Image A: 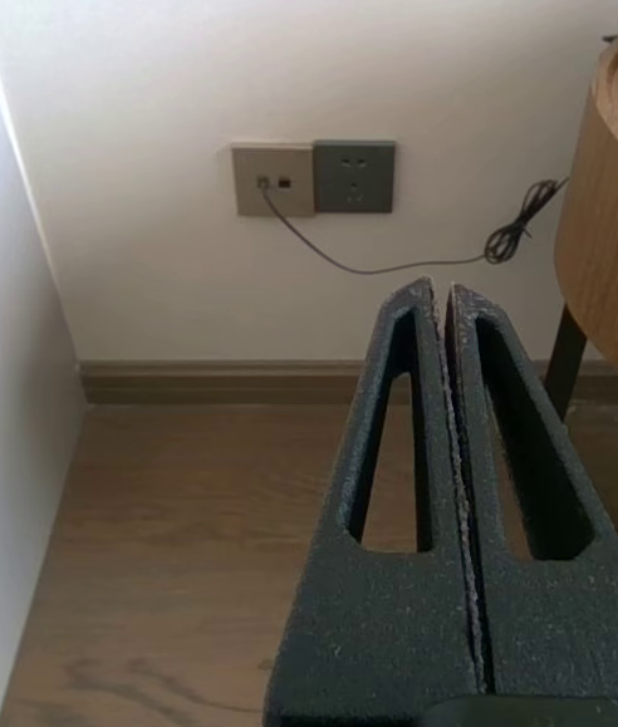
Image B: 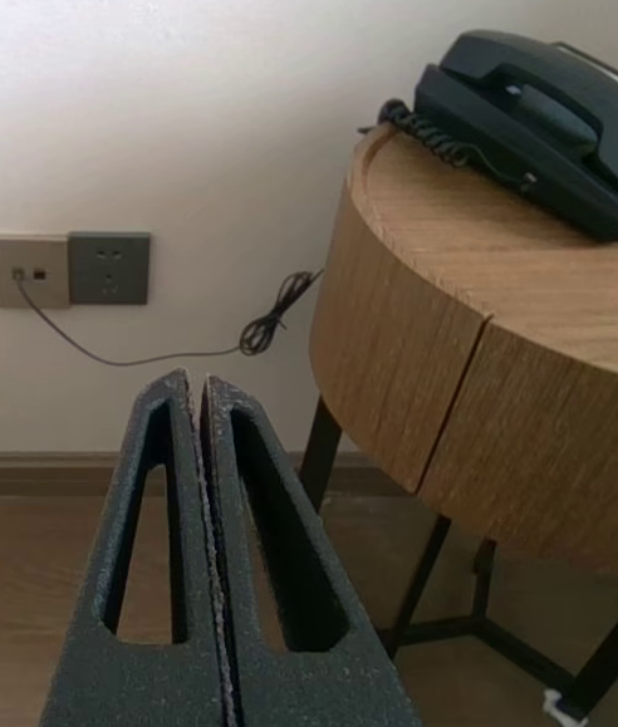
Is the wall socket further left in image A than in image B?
No.

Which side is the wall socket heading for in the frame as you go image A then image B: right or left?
Left.

